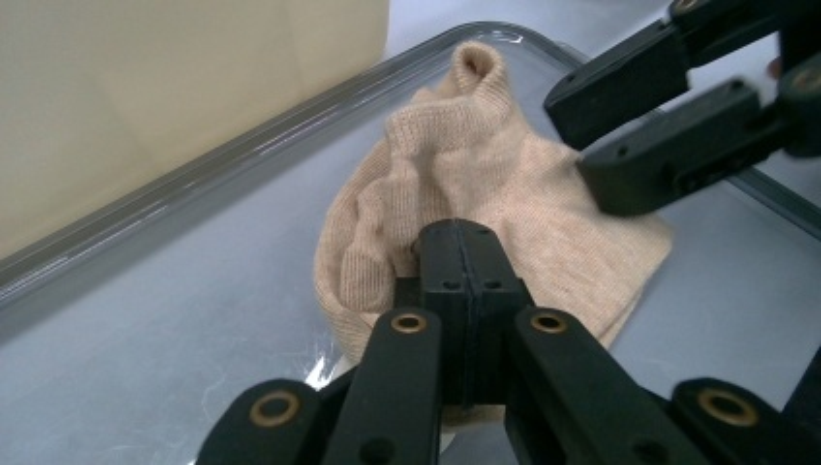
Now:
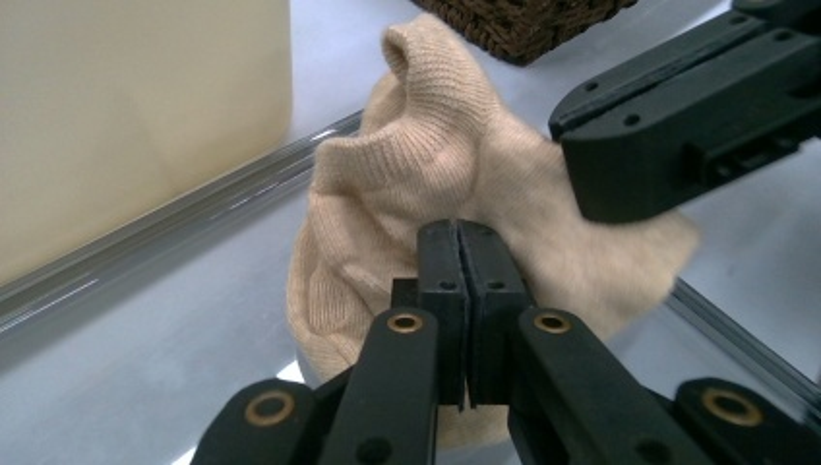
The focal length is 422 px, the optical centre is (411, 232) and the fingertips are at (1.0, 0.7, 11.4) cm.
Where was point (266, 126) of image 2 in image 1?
[367, 44]
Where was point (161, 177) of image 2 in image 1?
[295, 79]
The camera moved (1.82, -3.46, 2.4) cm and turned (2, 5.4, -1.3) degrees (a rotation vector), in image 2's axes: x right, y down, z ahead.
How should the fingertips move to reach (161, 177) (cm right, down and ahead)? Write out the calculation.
In image 1: (295, 79)
Lens distortion: small
Without the rotation = (295, 79) rotated by (-2, -5.4, 1.3) degrees = (256, 88)
Disparity in x = 256 - 161 = 95 px
Pixels from centre = 256 - 411 = -155 px
Depth = (focal length * move right - pixels from centre * move ahead) / disparity = (422 * 1.82 - (-155) * 2.4) / 95 = (768.04 - (-372)) / 95 = 1140.04 / 95 = 12.0 cm
Right of the camera = (x - centre x) * depth / focal length = (161 - 411) * 12.0 / 422 = -7.1 cm
Down from the camera = (y - centre y) * depth / focal length = (177 - 232) * 12.0 / 422 = -1.6 cm
From the fingertips = (right, down, depth) - fingertips = (-7.1, -1.6, 12.0) - (1.0, 0.7, 11.4) = (-8.1, -2.3, 0.6) cm
Between the fingers? no
